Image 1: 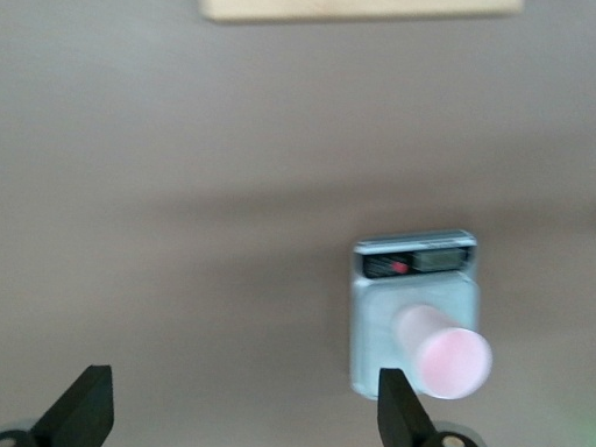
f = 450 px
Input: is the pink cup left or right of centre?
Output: right
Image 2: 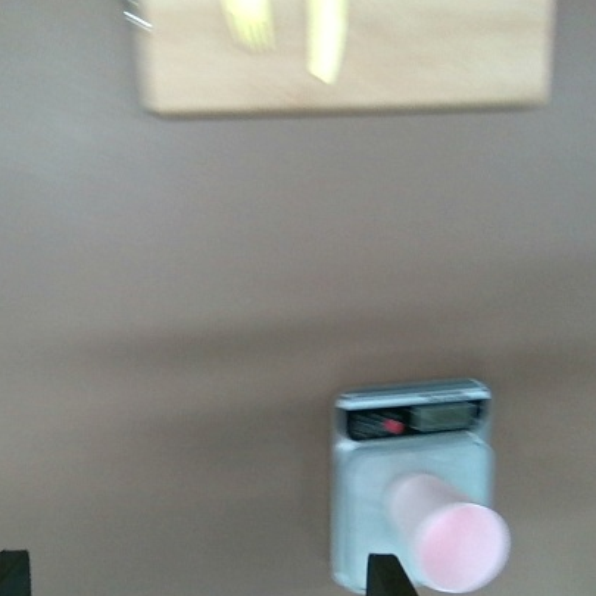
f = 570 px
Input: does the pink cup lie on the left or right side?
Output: right
